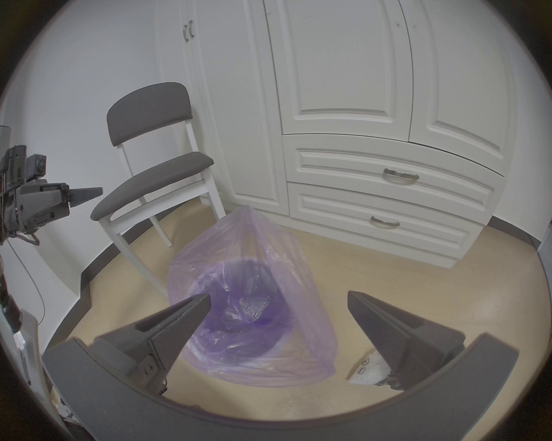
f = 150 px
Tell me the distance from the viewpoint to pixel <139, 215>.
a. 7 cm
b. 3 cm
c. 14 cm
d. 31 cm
d
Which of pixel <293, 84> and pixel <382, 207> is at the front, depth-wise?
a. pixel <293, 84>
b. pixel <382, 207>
a
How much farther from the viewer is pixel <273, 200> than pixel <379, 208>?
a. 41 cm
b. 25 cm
b
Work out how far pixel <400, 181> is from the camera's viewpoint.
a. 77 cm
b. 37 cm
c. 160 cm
b
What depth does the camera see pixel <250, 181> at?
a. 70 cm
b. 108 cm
a
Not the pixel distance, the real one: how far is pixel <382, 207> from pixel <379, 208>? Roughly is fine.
1 cm.
